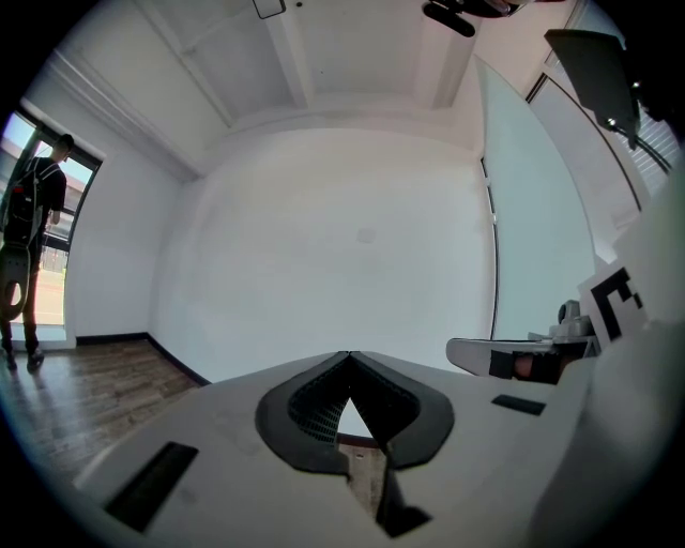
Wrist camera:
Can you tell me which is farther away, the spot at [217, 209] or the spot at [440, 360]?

The spot at [217, 209].

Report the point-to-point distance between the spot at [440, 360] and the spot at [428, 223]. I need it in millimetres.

About 901 mm, straight-line.

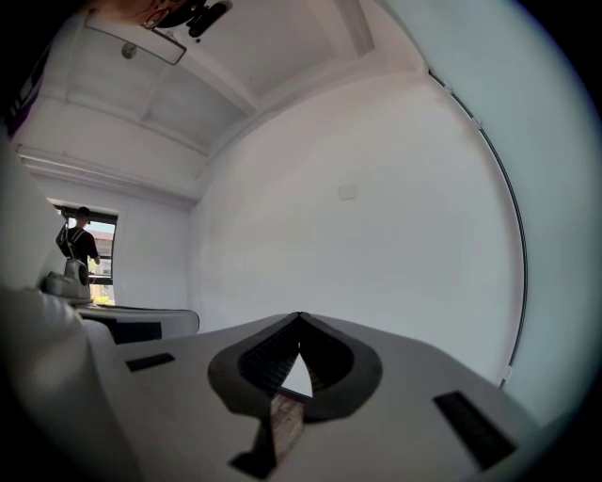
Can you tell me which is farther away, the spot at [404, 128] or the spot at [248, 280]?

The spot at [248, 280].

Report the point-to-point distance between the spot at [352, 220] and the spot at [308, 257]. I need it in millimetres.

About 325 mm, straight-line.

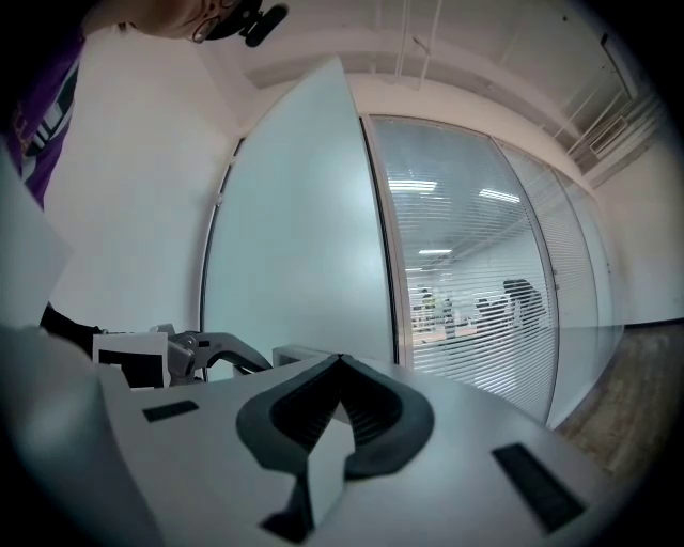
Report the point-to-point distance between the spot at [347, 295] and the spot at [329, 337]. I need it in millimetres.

About 176 mm, straight-line.

